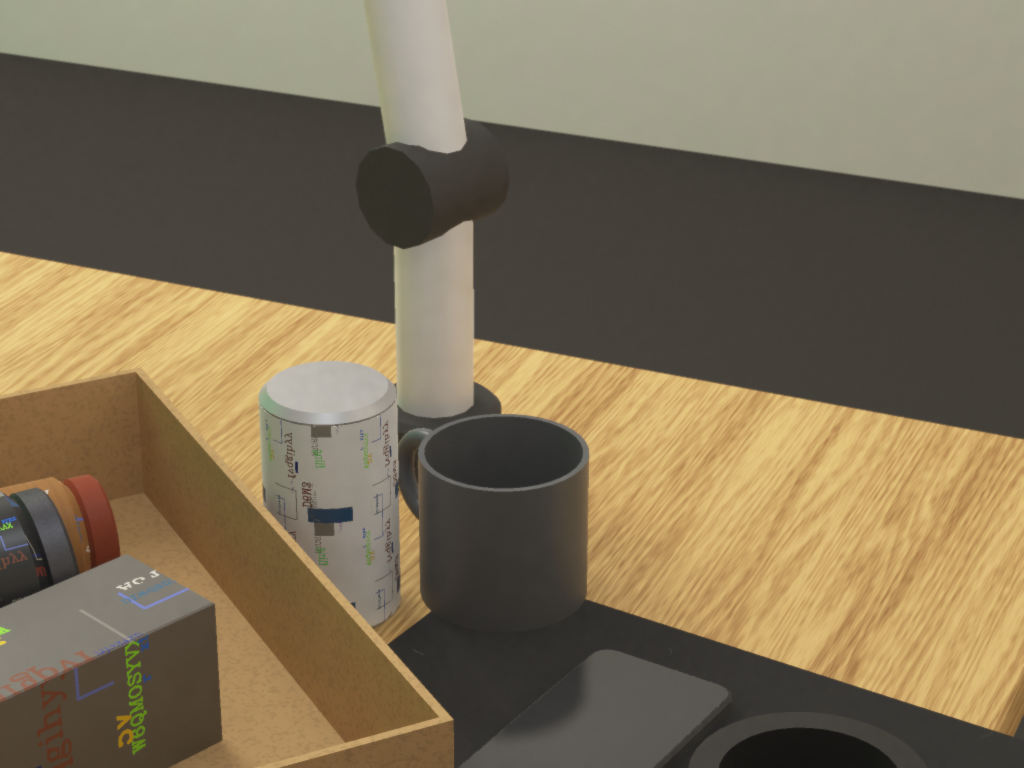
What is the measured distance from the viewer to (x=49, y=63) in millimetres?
4040

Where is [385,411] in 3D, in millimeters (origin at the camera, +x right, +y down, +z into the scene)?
(-60, 13, 1201)

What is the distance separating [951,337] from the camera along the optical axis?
3097mm

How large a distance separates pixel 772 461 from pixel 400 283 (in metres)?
0.232

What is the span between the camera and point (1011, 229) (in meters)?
3.414

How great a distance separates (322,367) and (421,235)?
0.120 meters

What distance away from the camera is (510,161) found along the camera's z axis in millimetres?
3645

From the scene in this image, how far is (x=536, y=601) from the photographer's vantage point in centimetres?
124.2

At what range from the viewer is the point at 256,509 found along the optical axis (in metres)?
1.201

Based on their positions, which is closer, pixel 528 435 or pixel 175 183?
pixel 528 435

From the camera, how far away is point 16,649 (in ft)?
3.559

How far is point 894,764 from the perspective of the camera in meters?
1.058

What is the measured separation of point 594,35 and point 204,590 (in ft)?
8.156

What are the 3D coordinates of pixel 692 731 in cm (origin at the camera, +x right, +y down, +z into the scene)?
(8.2, 15.7, 115.2)

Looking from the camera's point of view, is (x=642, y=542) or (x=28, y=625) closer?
(x=28, y=625)

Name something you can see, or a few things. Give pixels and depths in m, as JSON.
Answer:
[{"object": "can", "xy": [337, 476], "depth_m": 1.198}]

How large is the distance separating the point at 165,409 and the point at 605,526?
23.9cm

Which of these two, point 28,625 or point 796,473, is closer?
point 28,625
